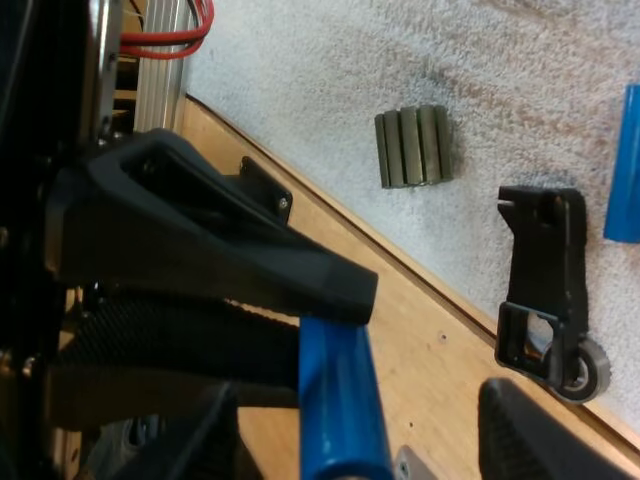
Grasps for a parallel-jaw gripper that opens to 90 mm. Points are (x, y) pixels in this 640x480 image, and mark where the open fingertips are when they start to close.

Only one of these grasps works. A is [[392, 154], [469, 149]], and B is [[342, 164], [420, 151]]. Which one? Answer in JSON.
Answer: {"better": "A", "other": "finger_hits_object"}

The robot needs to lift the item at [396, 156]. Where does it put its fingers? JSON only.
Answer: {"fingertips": [[394, 103], [474, 184]]}

